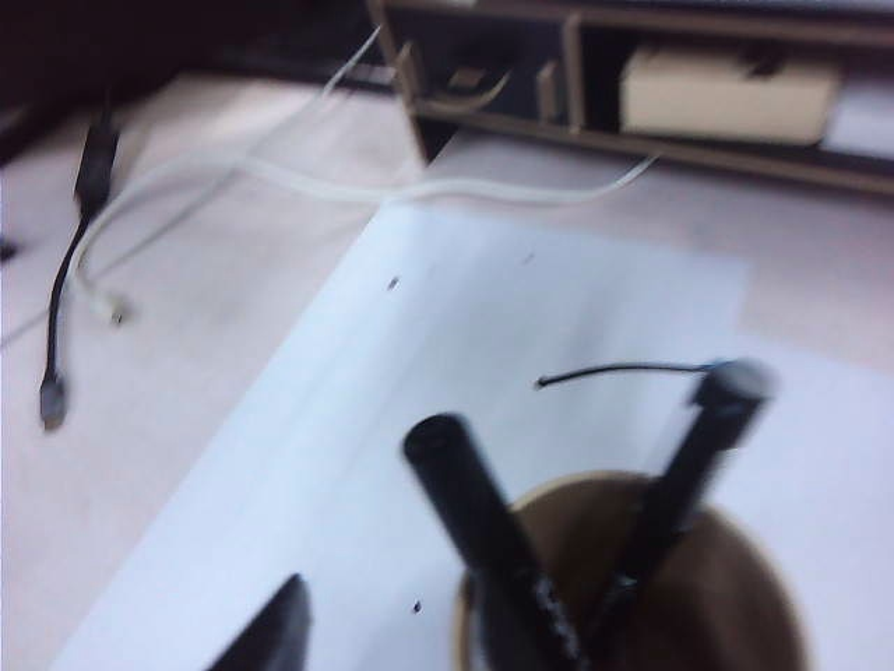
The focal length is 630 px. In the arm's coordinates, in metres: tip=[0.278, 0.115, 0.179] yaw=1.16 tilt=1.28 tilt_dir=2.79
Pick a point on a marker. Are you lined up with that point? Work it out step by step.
Marker: pixel (482, 523)
Going straight down, the gripper lands: below the picture
Offset right in the picture: about 0.008 m
Offset up in the picture: about 0.024 m
Picture right, in the arm's axes = (cos(yaw), sin(yaw)) = (cos(1.16), sin(1.16)) = (0.399, 0.917)
Picture up, in the arm's axes = (-sin(yaw), cos(yaw)) = (-0.917, 0.399)
Move = offset right * picture right + offset up * picture up = 0.008 * (0.399, 0.917) + 0.024 * (-0.917, 0.399) = (-0.019, 0.017) m
Goal = tip + move = (0.278, 0.115) + (-0.019, 0.017) = (0.259, 0.132) m
Length of the move = sqrt((-0.019)^2 + 0.017^2) = 0.025 m
Lined up (within 0.02 m)? 0.025 >= 0.02, so no
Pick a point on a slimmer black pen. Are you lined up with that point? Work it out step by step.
Slimmer black pen: pixel (692, 453)
Going straight down, the gripper lands: below the picture
Offset right in the picture: about 0.053 m
Offset up in the picture: about 0.038 m
Picture right, in the arm's axes = (cos(yaw), sin(yaw)) = (cos(1.16), sin(1.16)) = (0.399, 0.917)
Picture up, in the arm's axes = (-sin(yaw), cos(yaw)) = (-0.917, 0.399)
Move = offset right * picture right + offset up * picture up = 0.053 * (0.399, 0.917) + 0.038 * (-0.917, 0.399) = (-0.014, 0.064) m
Goal = tip + move = (0.278, 0.115) + (-0.014, 0.064) = (0.264, 0.179) m
Length of the move = sqrt((-0.014)^2 + 0.064^2) = 0.066 m
Lined up (within 0.02 m)? 0.066 >= 0.02, so no
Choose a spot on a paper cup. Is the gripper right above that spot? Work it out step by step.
Paper cup: pixel (727, 558)
Going straight down, the gripper lands: below the picture
Offset right in the picture: about 0.062 m
Offset up in the picture: about 0.028 m
Picture right, in the arm's axes = (cos(yaw), sin(yaw)) = (cos(1.16), sin(1.16)) = (0.399, 0.917)
Picture up, in the arm's axes = (-sin(yaw), cos(yaw)) = (-0.917, 0.399)
Move = offset right * picture right + offset up * picture up = 0.062 * (0.399, 0.917) + 0.028 * (-0.917, 0.399) = (-0.001, 0.068) m
Goal = tip + move = (0.278, 0.115) + (-0.001, 0.068) = (0.277, 0.183) m
Length of the move = sqrt((-0.001)^2 + 0.068^2) = 0.068 m
Lined up (within 0.02 m)? 0.068 >= 0.02, so no
